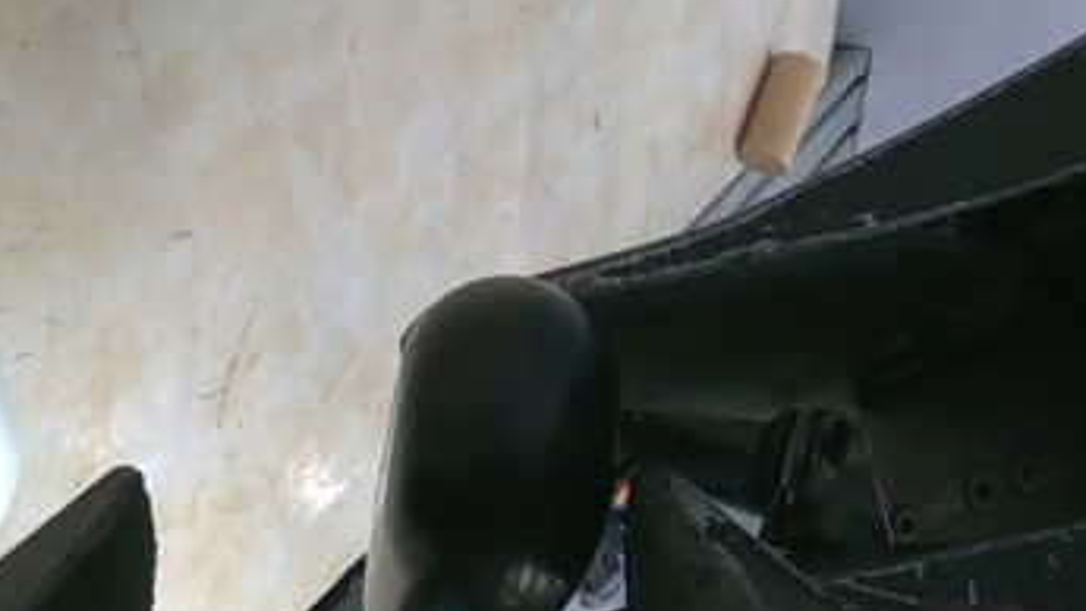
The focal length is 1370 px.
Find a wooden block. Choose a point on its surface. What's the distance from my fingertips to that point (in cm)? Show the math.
Where the fingertips would meet: at (390, 505), depth ≈ 14.9 cm
Wooden block: at (788, 89), depth ≈ 61.5 cm
Forward = object depth − fingertip depth = 61.5 − 14.9 = 46.6 cm
Right of the fingertips ≈ 18.0 cm
Down from the fingertips ≈ -12.7 cm
Distance = √(forward² + right² + down²) = √(46.6² + 18.0² + (-12.7)²) = 51.5 cm
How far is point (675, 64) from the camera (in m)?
0.518
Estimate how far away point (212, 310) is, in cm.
30.9
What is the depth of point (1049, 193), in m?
0.154
